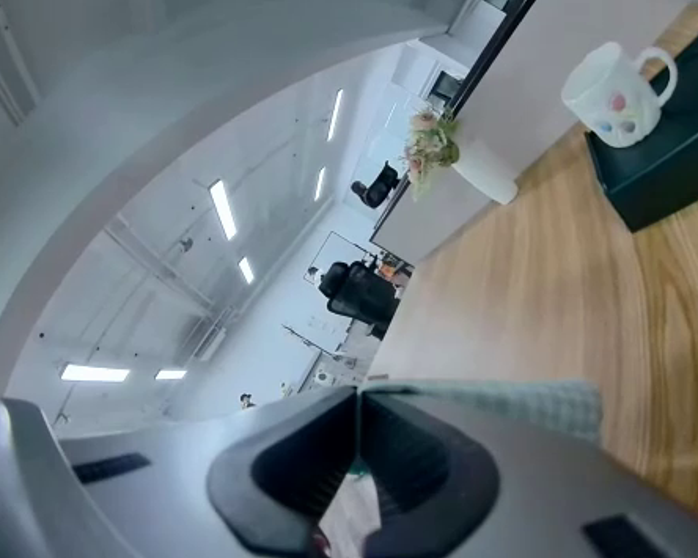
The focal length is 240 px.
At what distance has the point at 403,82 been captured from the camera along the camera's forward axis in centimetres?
364.6

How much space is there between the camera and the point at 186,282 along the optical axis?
3719 mm

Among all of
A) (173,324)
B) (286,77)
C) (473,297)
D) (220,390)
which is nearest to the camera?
(473,297)

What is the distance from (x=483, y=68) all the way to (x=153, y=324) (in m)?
4.831

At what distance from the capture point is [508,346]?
29.9 centimetres

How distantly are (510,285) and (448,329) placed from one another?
17.1 centimetres

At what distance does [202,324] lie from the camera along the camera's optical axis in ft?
15.574

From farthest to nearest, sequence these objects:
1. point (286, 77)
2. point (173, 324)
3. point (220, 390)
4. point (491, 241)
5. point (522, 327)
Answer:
point (220, 390)
point (173, 324)
point (286, 77)
point (491, 241)
point (522, 327)

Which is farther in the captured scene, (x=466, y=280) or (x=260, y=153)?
(x=260, y=153)

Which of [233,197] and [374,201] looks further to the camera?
[233,197]

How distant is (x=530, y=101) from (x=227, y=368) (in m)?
5.889

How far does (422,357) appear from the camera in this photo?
0.530m

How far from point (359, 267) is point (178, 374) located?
4.784 meters

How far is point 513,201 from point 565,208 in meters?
0.198

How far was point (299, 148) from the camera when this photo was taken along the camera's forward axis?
4.317 meters

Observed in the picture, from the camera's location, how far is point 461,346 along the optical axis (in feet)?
1.346

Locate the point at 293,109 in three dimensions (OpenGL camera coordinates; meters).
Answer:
(-0.966, 2.841, -3.411)

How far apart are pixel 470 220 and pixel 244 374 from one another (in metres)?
5.404

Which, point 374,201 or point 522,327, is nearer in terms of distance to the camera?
point 522,327

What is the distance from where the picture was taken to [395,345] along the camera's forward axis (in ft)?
2.406

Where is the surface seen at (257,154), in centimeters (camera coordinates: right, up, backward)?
(-151.9, 201.2, -346.9)

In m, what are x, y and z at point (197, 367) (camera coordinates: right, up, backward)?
(-3.373, -1.974, -4.667)

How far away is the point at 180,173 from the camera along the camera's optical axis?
96.04 inches
